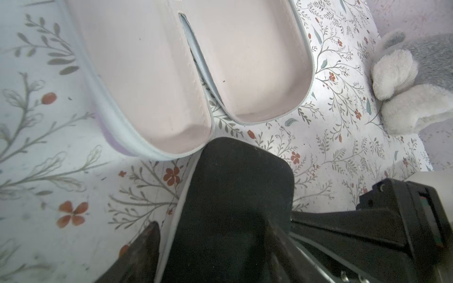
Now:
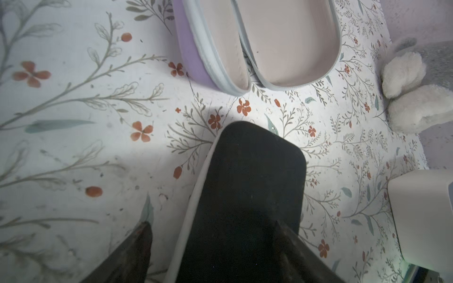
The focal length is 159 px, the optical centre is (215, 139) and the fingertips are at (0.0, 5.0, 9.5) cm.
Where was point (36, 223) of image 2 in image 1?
out of view
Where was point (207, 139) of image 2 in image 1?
[163, 201]
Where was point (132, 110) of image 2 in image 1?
[58, 188]
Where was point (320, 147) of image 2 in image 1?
[306, 173]
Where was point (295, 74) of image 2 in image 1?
[268, 102]
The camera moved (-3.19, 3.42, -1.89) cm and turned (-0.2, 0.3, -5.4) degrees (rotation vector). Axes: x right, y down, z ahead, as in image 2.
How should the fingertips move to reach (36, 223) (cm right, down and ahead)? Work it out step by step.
Match in image 1: out of view, so can't triangulate
Depth by eye ≈ 7.6 cm
Right of the camera ≈ -8.6 cm
Down from the camera ≈ 3.8 cm
Offset = (right, down, depth) − fingertips = (-8.6, 3.8, 7.6) − (0.0, 5.0, 9.5) = (-8.6, -1.2, -1.9) cm
Between the fingers? no
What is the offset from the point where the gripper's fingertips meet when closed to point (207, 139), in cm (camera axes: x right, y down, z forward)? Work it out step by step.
Match in image 1: (163, 201)
Lens distortion: small
Without the rotation = (163, 201) rotated by (0.2, -0.3, 5.4) degrees = (157, 195)
Parallax in y = 195 − 139 = 56 px
Pixels from centre = 195 − 139 = 56 px
Depth = (focal length × move down − pixels from centre × move ahead) ÷ parallax = (159 × 3.42 − 56 × (-1.89)) ÷ 56 = (543.78 − (-105.84)) ÷ 56 = 649.62 ÷ 56 = 11.6 cm
Right of the camera = (x − centre x) × depth ÷ focal length = (207 − 215) × 11.6 ÷ 159 = -0.6 cm
Down from the camera = (y − centre y) × depth ÷ focal length = (139 − 139) × 11.6 ÷ 159 = 0.0 cm
Offset = (right, down, depth) − fingertips = (-0.6, 0.0, 11.6) − (0.0, 5.0, 9.5) = (-0.6, -5.0, 2.1) cm
Between the fingers? no
